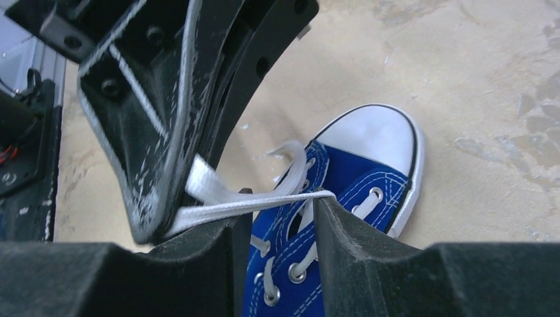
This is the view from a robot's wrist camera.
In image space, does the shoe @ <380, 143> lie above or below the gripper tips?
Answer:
Above
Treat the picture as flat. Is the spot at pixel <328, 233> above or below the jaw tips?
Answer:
Below
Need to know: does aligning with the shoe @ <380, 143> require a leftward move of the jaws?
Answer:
No
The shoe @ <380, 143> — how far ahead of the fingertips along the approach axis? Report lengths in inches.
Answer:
Approx. 2.5 inches
